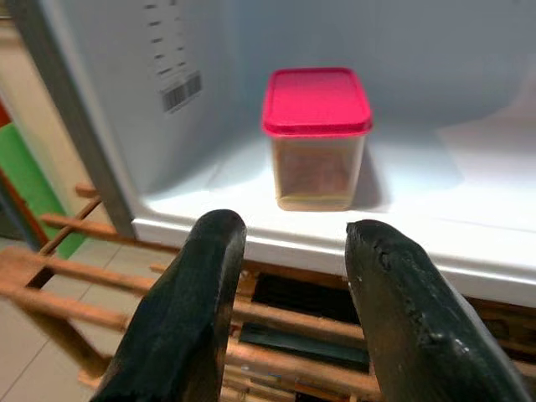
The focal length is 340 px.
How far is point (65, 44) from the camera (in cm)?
16.6
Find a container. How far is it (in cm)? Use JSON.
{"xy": [316, 138], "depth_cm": 17.7}
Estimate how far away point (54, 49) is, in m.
0.165
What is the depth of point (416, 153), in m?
0.260
